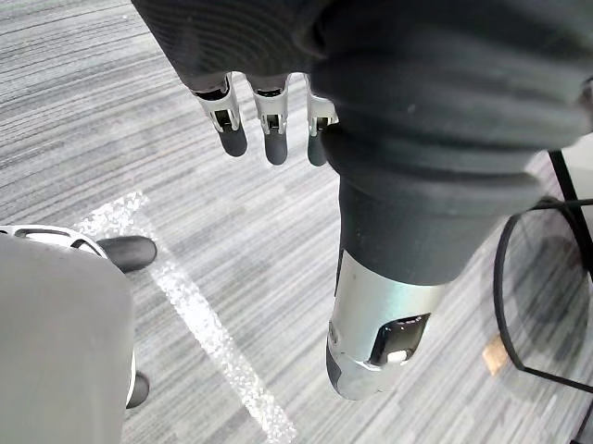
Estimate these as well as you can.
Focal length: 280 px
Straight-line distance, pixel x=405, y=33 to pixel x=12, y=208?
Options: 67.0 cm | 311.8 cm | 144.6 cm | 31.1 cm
67.0 cm
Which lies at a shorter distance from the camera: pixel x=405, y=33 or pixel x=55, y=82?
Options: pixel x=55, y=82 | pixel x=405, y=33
pixel x=405, y=33
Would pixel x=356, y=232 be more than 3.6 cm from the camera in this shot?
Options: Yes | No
Yes
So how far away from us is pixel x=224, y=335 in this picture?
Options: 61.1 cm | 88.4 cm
61.1 cm
